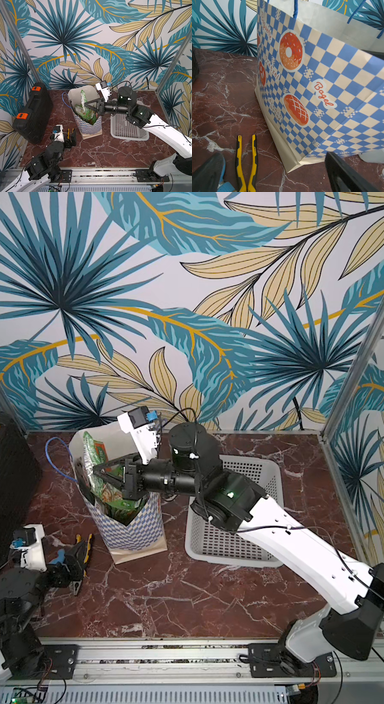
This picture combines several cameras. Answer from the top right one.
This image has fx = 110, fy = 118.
Q: Measure the sideways offset of the pliers near (255, 159) from the jaws. A rough figure will do.
A: 45 millimeters to the left, more or less.
